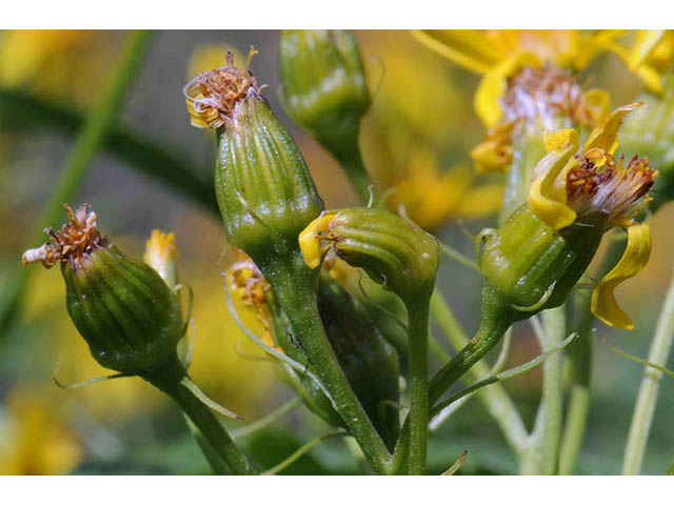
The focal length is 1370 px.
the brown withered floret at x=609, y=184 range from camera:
0.092 m
